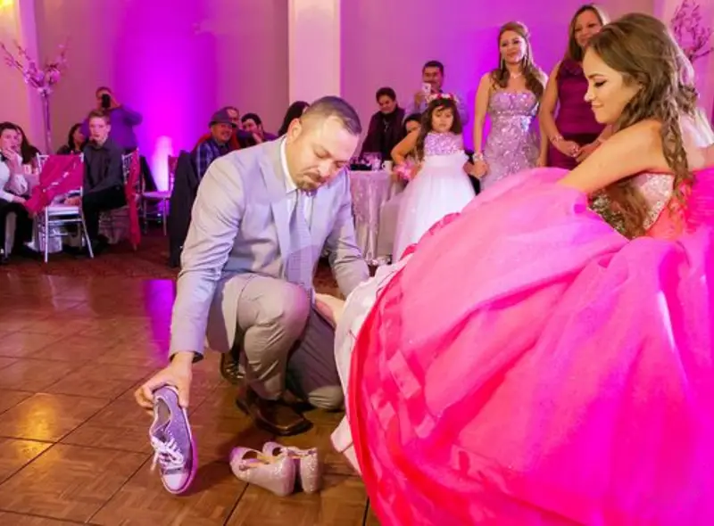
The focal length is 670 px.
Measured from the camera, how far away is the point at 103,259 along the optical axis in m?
5.25

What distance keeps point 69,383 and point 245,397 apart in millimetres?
760

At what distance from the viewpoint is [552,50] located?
6.96 m

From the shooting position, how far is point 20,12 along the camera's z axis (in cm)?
757

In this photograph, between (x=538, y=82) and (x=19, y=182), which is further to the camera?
(x=19, y=182)

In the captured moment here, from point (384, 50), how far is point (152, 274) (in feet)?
13.0

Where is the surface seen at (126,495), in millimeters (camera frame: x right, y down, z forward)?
(-578, 583, 1679)

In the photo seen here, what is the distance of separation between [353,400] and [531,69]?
2862 mm

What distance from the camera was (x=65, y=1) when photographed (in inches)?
316

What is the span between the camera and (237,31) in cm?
781

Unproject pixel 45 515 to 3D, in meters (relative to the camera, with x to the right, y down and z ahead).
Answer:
(-0.74, 0.60, 1.59)

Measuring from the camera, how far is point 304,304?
192cm

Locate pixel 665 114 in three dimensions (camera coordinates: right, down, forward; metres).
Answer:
(0.63, -0.30, 1.37)

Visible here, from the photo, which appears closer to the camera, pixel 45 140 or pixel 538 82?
pixel 538 82

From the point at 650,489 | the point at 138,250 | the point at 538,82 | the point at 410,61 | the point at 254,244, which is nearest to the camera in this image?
the point at 650,489

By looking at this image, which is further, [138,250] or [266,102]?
[266,102]

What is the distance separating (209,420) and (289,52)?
5.23 meters

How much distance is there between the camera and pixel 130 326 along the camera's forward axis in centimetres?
325

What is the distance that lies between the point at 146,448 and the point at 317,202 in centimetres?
87

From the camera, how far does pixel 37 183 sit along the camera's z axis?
546 cm

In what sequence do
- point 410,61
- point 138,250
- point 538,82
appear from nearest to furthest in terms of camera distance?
point 538,82
point 138,250
point 410,61

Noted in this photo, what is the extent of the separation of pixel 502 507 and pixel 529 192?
611 mm

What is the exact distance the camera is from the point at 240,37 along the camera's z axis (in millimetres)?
7816
